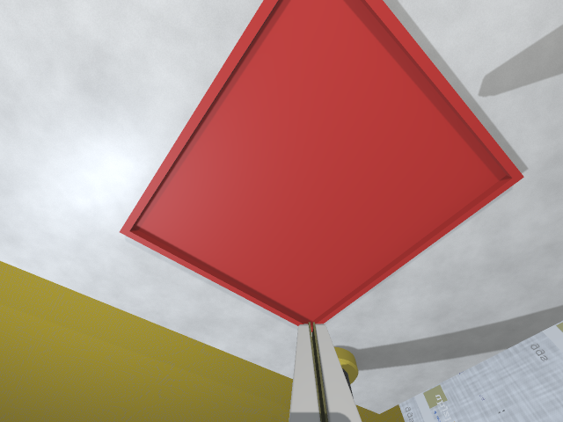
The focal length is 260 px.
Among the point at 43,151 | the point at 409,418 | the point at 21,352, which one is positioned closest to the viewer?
the point at 43,151

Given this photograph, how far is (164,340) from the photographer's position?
137.9 centimetres

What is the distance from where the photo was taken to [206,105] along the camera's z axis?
0.693ft

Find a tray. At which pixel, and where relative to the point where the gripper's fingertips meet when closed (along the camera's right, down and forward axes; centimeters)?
(318, 162), offset (2.2, -9.6, 13.3)

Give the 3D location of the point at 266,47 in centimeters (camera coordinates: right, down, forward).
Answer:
(-1.2, -12.3, 19.8)

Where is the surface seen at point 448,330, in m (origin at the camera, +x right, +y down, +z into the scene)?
(0.240, 0.171, 0.379)

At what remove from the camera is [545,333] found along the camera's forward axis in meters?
0.453

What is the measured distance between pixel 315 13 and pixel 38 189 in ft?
0.970

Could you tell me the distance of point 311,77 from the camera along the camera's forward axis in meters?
0.209

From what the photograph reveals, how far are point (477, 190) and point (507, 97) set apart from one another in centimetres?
8.6

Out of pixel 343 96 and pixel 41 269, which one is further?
pixel 41 269

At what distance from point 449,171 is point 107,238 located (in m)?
0.359

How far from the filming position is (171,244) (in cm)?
29.0

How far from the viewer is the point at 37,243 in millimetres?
289

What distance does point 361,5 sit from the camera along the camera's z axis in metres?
0.186

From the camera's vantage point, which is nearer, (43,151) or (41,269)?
(43,151)

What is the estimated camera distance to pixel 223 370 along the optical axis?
153.0 cm

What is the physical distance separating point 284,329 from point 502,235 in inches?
11.45
